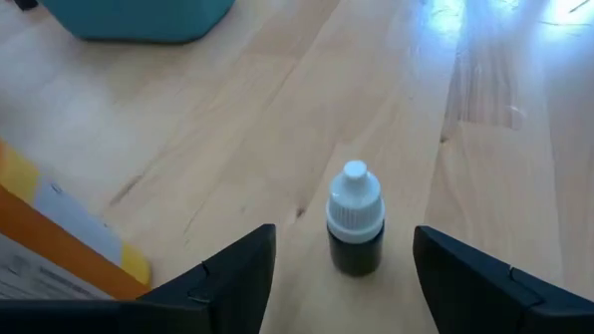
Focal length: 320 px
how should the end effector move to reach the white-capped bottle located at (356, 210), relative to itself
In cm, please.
0 centimeters right / 2 centimeters up / 2 centimeters back
